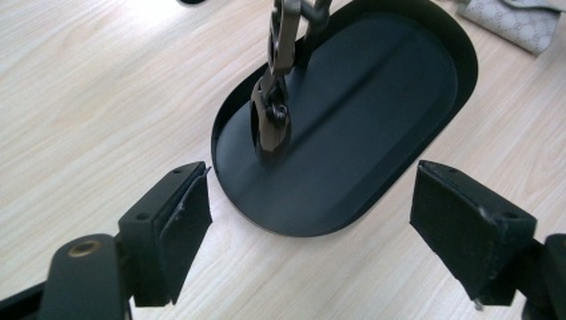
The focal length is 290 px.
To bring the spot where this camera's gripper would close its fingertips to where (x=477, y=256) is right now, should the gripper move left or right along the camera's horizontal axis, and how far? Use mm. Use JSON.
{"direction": "right", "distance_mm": 38}

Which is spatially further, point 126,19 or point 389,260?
point 126,19

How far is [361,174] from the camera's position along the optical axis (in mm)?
269

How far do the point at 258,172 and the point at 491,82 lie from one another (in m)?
0.277

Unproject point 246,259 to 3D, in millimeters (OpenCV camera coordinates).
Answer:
(-30, 81, 238)

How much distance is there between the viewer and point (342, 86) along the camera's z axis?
0.960 feet

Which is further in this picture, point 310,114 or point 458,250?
point 310,114

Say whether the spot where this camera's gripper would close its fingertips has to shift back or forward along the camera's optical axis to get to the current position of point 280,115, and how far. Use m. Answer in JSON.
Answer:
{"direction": "forward", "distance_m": 0.059}

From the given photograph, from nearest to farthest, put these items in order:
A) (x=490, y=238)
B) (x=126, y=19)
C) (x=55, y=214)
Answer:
(x=490, y=238) < (x=55, y=214) < (x=126, y=19)

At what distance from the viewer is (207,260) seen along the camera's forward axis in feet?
0.768

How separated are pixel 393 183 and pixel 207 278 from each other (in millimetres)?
179

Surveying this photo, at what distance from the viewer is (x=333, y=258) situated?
0.246 meters

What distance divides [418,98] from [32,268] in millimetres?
371

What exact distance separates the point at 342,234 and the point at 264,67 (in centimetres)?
17.3

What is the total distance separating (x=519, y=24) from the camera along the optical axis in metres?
0.321

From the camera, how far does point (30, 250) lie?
222 millimetres

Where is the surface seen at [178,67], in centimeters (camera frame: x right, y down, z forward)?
(-10.2, -9.1, 28.1)

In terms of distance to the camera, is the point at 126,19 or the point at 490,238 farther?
the point at 126,19

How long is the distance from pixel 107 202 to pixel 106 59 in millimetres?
139

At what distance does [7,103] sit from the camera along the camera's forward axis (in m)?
0.253

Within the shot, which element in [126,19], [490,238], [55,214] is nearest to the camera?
[490,238]

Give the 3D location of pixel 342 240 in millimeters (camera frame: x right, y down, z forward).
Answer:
(51, 70, 251)

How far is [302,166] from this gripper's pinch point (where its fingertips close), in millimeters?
152

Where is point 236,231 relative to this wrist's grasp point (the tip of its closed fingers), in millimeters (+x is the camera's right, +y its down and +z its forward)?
(-48, 52, 129)

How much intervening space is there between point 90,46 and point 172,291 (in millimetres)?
297

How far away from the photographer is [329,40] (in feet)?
1.004

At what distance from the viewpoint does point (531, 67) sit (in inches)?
12.97
